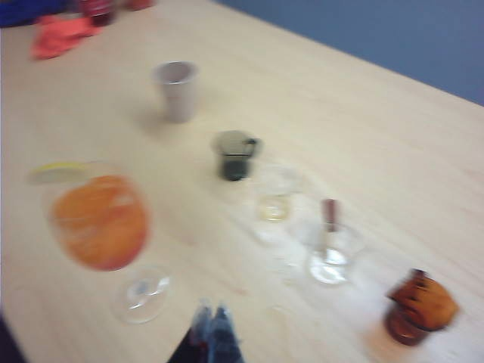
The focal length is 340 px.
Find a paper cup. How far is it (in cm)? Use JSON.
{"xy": [175, 76], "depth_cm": 64.0}
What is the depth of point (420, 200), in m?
0.52
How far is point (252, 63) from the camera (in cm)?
79.7
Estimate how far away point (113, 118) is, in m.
0.67
